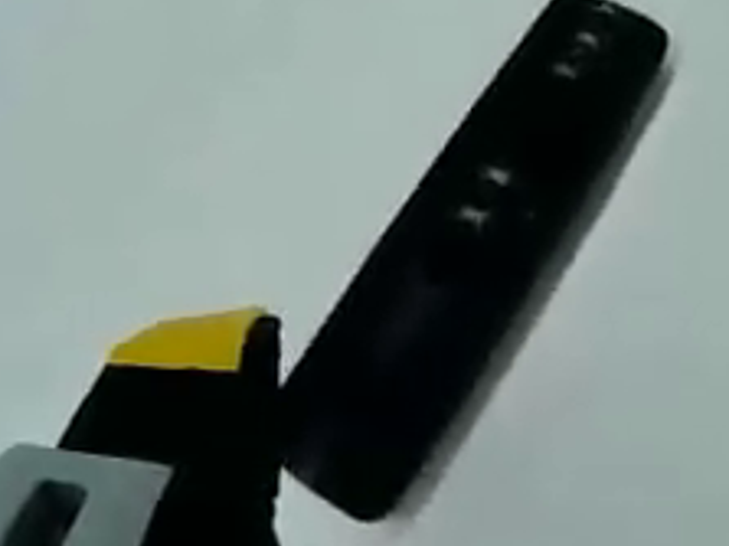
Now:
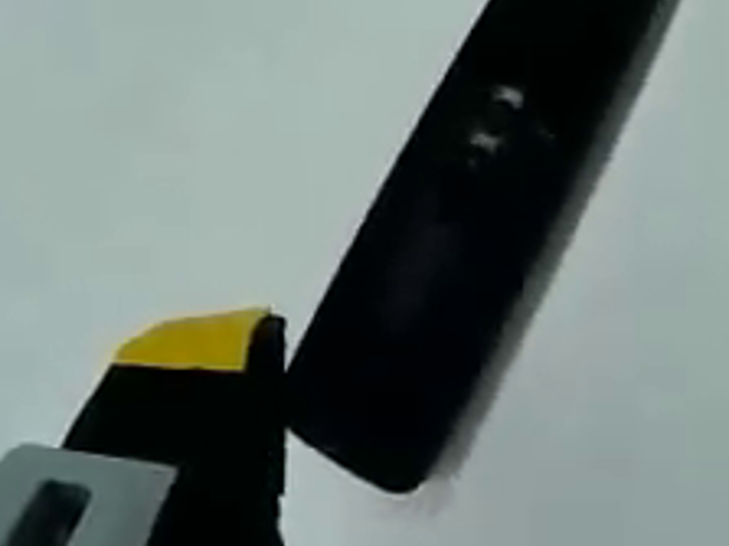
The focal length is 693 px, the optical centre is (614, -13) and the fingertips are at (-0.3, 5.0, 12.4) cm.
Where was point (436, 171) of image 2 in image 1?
[424, 242]
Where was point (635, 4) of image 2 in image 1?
[621, 97]
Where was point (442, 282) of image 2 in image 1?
[428, 334]
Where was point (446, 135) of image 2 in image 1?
[435, 211]
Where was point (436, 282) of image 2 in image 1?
[422, 335]
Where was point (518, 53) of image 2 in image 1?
[507, 139]
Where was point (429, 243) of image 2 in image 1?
[417, 301]
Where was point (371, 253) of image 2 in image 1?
[359, 311]
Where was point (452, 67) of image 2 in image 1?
[448, 146]
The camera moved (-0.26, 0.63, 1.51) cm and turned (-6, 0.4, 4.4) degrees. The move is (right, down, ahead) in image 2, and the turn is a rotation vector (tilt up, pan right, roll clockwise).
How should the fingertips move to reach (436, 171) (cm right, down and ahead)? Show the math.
In image 1: (424, 242)
Lens distortion: too large to triangulate
Depth ≈ 14.3 cm
Right of the camera ≈ -3.9 cm
Down from the camera ≈ 4.0 cm
From the fingertips = (right, down, depth) − fingertips = (-3.9, 4.0, 14.3) − (-0.3, 5.0, 12.4) = (-3.6, -1.0, 1.9) cm
Would the fingertips close on that exact spot? no
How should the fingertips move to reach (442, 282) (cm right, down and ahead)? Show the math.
In image 1: (428, 334)
Lens distortion: too large to triangulate
Depth ≈ 13.1 cm
Right of the camera ≈ -3.5 cm
Down from the camera ≈ 6.1 cm
From the fingertips = (right, down, depth) − fingertips = (-3.5, 6.1, 13.1) − (-0.3, 5.0, 12.4) = (-3.2, 1.1, 0.7) cm
Would the fingertips close on that exact spot? maybe
